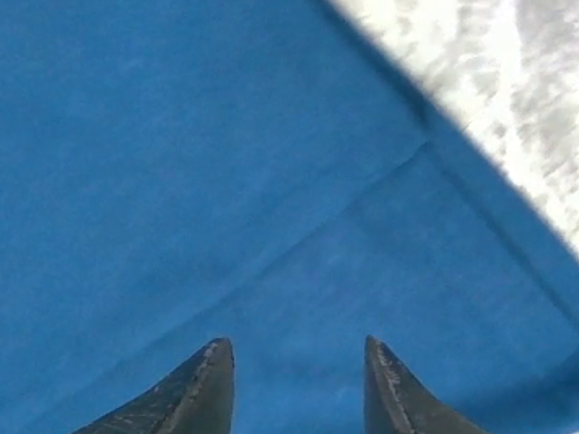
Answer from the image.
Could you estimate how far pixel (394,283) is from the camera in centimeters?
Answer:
Maybe 25.8 cm.
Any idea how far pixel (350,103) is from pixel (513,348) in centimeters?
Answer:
The distance is about 12.2 cm.
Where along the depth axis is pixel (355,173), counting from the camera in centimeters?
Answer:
That's 24.9 cm.
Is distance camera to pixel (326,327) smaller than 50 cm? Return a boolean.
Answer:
true
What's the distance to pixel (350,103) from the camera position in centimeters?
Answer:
24.3 cm from the camera.
